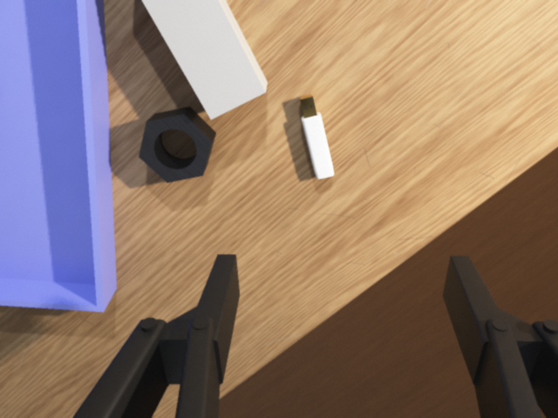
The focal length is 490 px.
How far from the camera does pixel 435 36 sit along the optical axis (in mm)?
282

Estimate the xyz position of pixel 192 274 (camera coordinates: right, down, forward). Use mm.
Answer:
(-61, 47, 350)

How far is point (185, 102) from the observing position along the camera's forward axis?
300mm

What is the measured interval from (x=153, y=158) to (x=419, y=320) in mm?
947

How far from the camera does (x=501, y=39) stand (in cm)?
28.2

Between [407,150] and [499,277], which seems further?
[499,277]

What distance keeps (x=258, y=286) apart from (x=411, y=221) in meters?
0.119

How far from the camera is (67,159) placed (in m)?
0.312

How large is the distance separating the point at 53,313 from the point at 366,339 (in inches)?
34.46

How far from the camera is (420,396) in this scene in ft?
3.932

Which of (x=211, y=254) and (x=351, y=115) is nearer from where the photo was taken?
(x=351, y=115)

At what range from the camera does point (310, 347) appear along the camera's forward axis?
1134mm

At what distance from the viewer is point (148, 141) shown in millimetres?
289

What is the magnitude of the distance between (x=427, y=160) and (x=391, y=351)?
921mm

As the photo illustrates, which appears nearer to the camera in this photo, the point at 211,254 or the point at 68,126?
the point at 68,126

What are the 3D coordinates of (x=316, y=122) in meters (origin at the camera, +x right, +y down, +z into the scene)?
(0.023, -0.052, 0.293)

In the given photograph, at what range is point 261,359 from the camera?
15.01 inches
